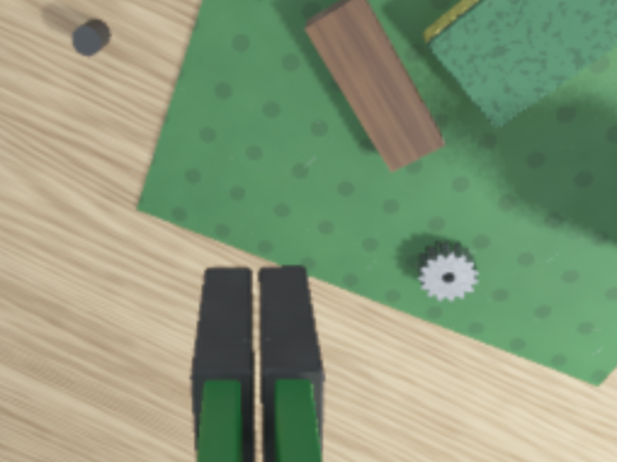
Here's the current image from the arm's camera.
By my estimate, the block at (375, 81) is 35.1 centimetres from the camera.
The depth of the sponge at (545, 15) is 32.4 centimetres.
In this photo, of the cap at (91, 37) and the spot at (496, 329), the one closer to the camera is the cap at (91, 37).
The spot at (474, 353) is at a depth of 46.9 centimetres.
From the lens, the gear at (448, 271) is about 41.3 centimetres away.
The spot at (88, 438) appears at a camera distance of 54.1 centimetres.
The estimated depth of the spot at (168, 64) from the camera is 37.3 centimetres.
